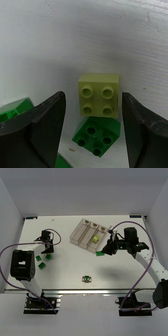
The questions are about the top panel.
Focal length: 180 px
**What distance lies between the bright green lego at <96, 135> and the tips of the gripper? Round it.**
3 centimeters.

